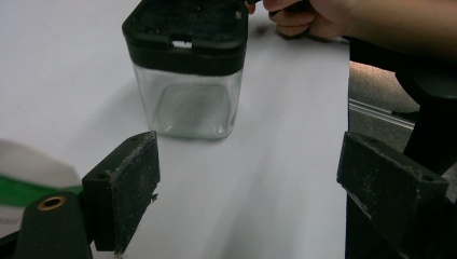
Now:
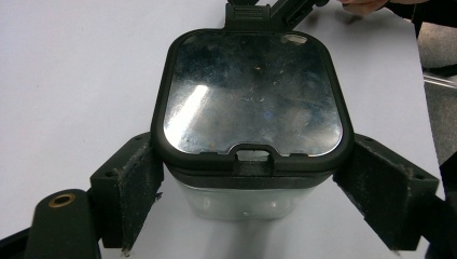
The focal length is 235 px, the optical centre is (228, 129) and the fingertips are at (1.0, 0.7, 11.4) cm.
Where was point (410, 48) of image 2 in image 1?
[340, 61]
